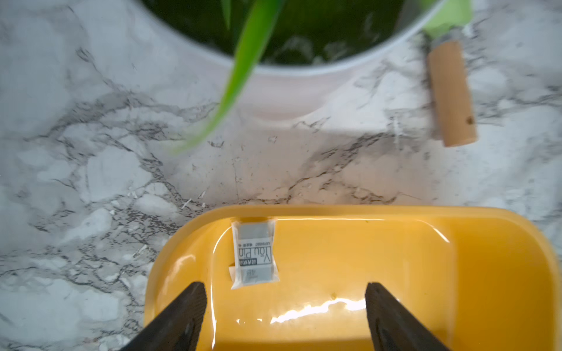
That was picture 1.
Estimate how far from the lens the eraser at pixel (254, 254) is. approx. 159 millimetres
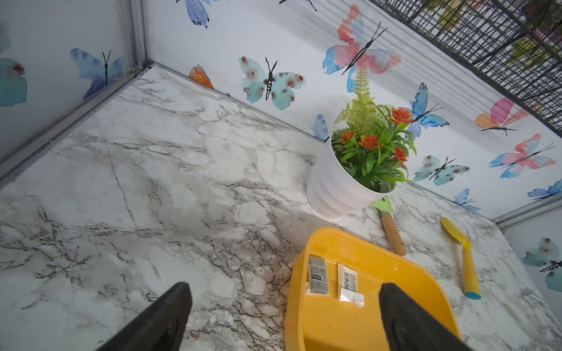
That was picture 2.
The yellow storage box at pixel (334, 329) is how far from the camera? approx. 260 millimetres
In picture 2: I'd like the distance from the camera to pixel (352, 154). approx. 293 millimetres
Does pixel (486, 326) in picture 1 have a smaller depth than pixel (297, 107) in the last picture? yes
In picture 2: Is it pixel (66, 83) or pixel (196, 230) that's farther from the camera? pixel (66, 83)
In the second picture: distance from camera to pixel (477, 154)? approx. 539 millimetres
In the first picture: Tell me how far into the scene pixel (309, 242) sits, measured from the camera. approx. 168 millimetres
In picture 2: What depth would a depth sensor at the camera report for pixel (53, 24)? approx. 277 millimetres
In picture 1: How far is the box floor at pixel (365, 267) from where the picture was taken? approx. 171 millimetres
